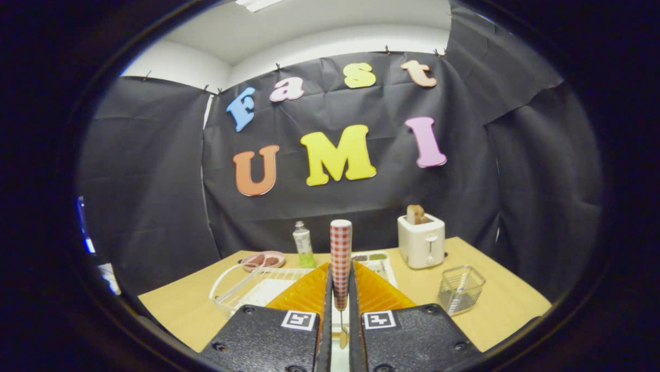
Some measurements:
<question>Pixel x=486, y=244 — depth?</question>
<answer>26 inches</answer>
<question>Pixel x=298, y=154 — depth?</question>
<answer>36 inches</answer>
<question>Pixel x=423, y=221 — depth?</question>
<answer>21 inches</answer>
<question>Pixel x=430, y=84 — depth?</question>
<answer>31 inches</answer>
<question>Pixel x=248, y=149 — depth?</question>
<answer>38 inches</answer>
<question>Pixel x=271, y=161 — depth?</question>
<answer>36 inches</answer>
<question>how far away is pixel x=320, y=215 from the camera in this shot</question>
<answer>34 inches</answer>
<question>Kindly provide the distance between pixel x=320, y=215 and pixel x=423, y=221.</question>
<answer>20 inches</answer>
